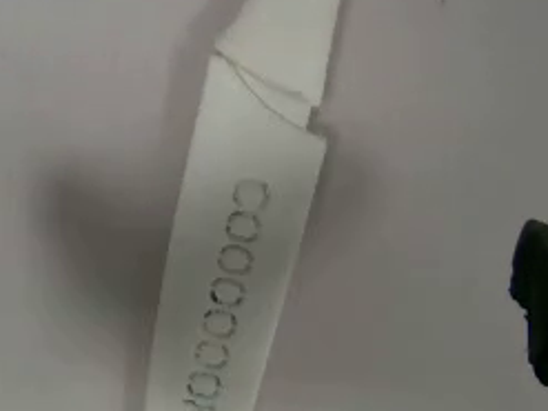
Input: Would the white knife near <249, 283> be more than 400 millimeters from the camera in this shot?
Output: No.
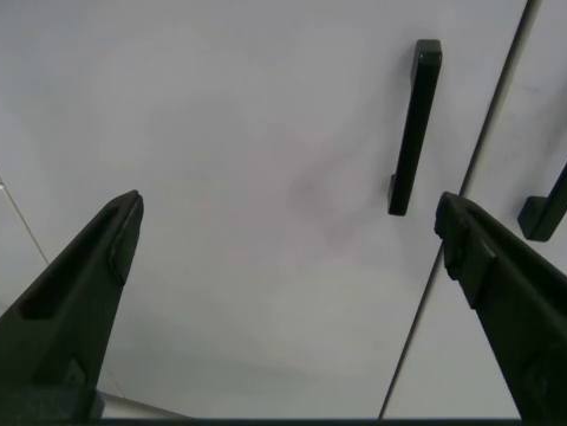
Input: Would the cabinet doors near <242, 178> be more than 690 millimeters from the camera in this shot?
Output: No.
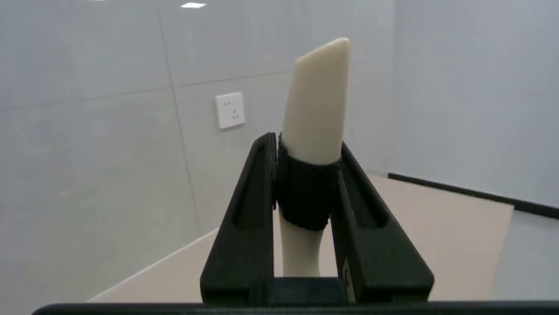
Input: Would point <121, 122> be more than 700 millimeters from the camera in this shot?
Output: No.
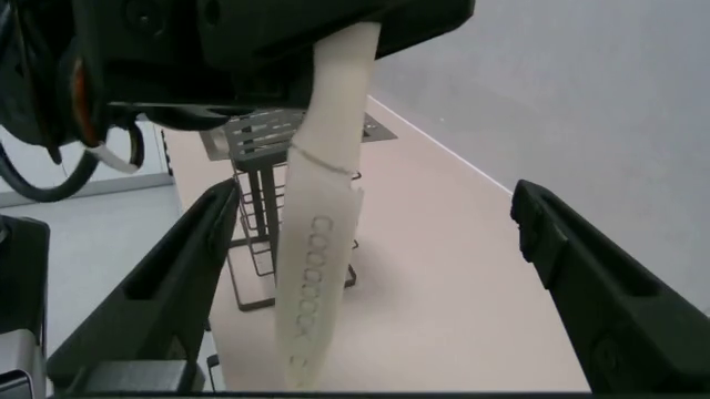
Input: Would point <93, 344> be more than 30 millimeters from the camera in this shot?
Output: Yes.
